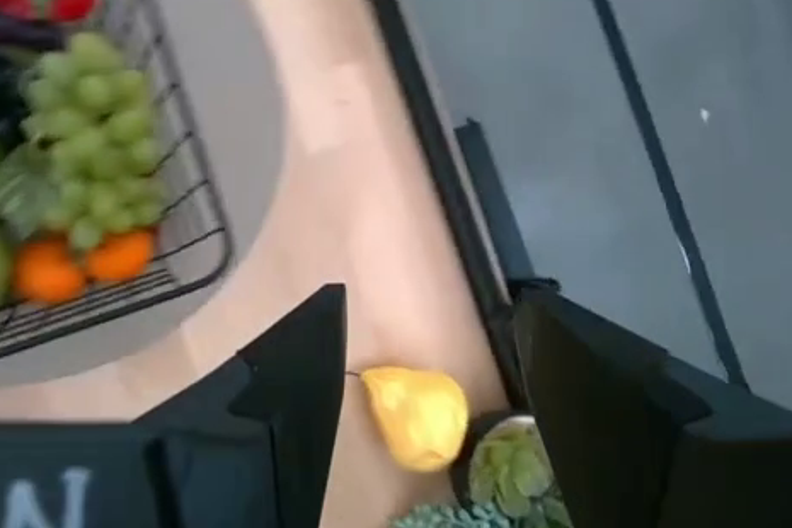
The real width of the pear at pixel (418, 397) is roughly 7.0 centimeters.
